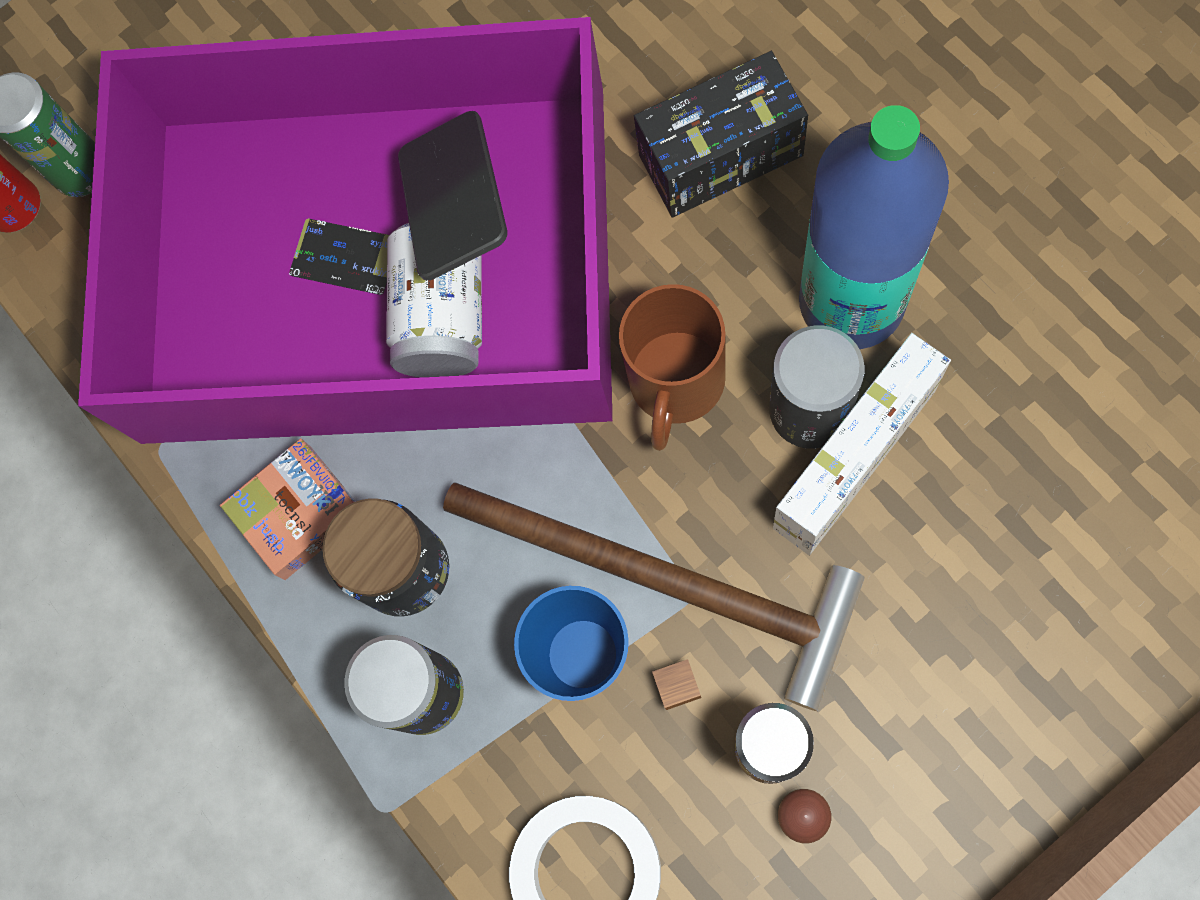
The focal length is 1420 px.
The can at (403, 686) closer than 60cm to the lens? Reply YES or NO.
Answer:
NO
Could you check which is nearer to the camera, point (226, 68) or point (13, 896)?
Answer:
Point (226, 68), by the look of it.
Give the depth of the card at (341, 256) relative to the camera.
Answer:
Maybe 122.3cm.
